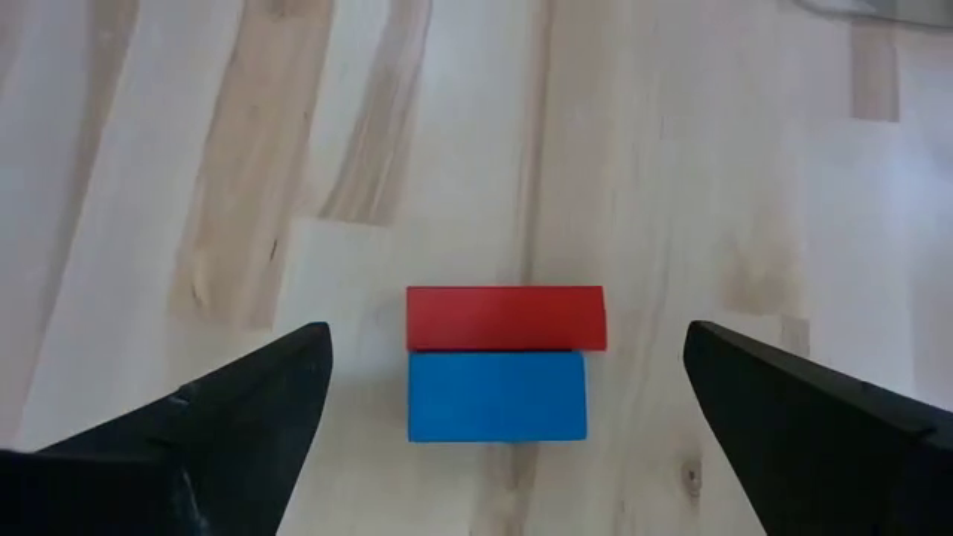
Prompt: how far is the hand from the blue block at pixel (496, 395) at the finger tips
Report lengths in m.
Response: 0.059 m

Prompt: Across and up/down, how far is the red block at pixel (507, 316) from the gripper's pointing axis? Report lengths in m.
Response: right by 0.002 m, down by 0.025 m

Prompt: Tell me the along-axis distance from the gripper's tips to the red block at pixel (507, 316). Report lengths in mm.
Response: 66 mm

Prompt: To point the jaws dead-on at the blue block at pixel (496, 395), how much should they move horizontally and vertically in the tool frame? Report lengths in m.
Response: left by 0.003 m, down by 0.043 m

